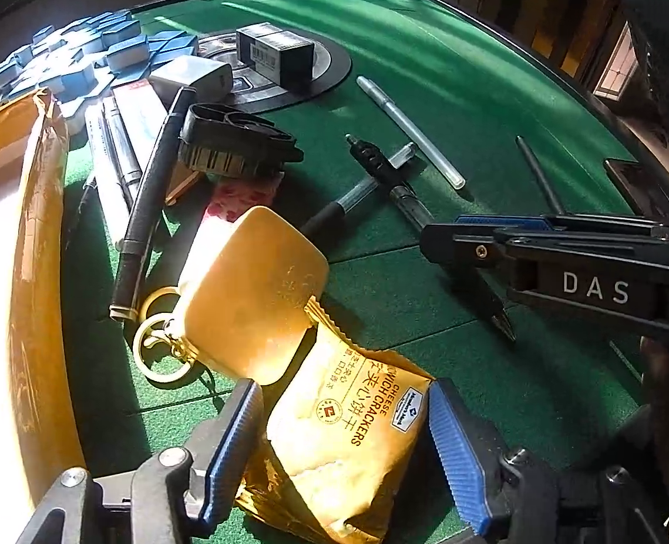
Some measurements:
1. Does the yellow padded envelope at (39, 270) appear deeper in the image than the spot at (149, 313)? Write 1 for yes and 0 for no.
0
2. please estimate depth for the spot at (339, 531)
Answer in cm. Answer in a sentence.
Looking through the camera, the spot at (339, 531) is about 8.9cm away.
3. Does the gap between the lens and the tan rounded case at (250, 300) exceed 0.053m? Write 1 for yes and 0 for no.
1
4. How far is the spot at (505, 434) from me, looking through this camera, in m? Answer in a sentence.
Along the camera's viewing axis, the spot at (505, 434) is 0.131m out.
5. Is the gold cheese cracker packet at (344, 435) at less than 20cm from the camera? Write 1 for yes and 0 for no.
1
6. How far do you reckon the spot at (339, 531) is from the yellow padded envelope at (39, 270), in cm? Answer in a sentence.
The Euclidean distance from the spot at (339, 531) to the yellow padded envelope at (39, 270) measures 14.9cm.
